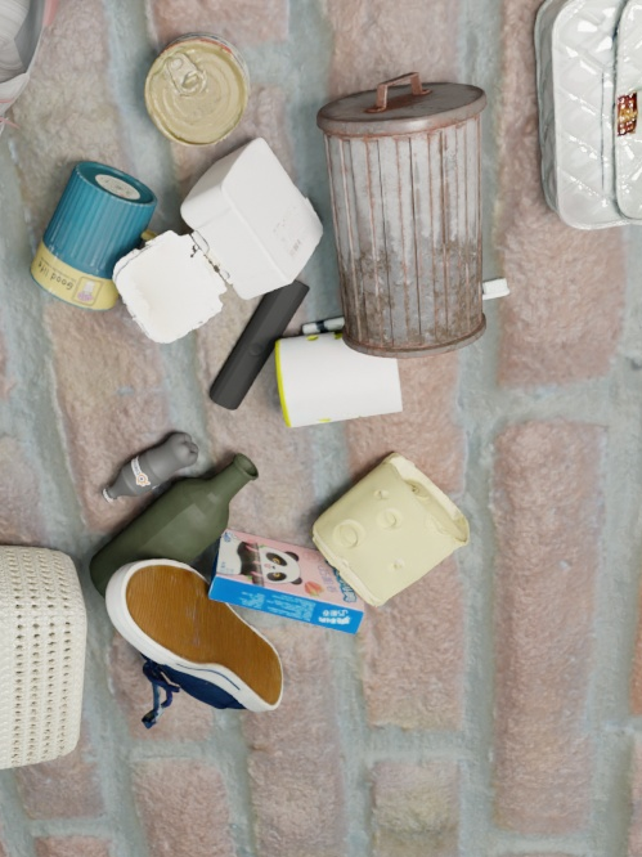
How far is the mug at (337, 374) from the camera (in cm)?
108.0
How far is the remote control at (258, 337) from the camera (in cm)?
110.8
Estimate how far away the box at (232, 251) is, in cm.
99.5
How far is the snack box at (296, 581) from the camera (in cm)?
119.8
